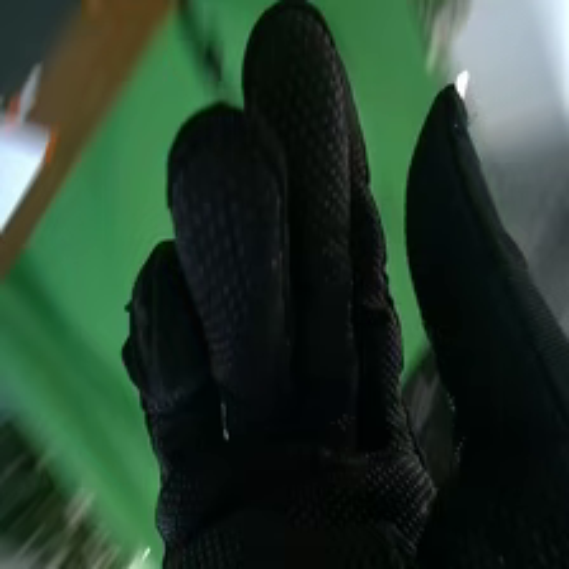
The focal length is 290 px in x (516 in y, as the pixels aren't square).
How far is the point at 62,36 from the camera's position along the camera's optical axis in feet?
0.940

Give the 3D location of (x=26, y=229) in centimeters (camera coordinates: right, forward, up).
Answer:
(-35.6, 38.9, 4.1)

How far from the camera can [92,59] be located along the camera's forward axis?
334 millimetres

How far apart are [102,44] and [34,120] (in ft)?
0.284

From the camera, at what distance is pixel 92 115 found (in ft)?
1.263

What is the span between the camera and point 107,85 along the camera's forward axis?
381mm

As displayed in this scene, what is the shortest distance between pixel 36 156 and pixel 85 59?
89 millimetres

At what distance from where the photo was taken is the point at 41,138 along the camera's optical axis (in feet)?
1.079

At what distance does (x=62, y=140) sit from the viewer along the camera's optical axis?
1.178 feet

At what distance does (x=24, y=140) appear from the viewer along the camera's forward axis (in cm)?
30.9

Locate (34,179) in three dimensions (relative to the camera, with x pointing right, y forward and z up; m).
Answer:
(-0.311, 0.350, 0.072)

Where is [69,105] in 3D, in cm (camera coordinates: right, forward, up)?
(-25.9, 33.9, 11.9)

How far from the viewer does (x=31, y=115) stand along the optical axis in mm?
301

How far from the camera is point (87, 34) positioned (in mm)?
310
